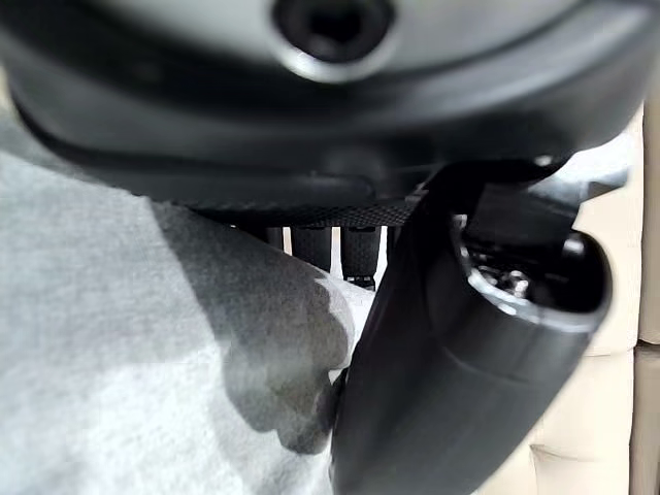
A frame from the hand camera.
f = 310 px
Operator: what depth is the surface at <248, 340> at
Robot: ~72 mm
Operator: Q: distance between the surface at <244, 208> and the surface at <248, 340>?
Robot: ~31 mm
Operator: I need the actual distance from the surface at <408, 241> to the surface at <215, 207>, not the on-screen one.
Robot: ~45 mm
Operator: Compute the depth of the surface at <455, 383> in camera coordinates.
Robot: ~60 mm
Operator: At what distance from the camera does the surface at <215, 207> appear?
Robot: ~73 mm
Operator: Which has the larger distance to the camera, the surface at <322, 316> or the surface at <160, 408>?
Robot: the surface at <322, 316>
Operator: So is the surface at <408, 241> further from the camera than 100 mm, would you say?
Robot: no
Operator: Estimate how far from the lens the surface at <244, 208> is.
Robot: ~76 mm
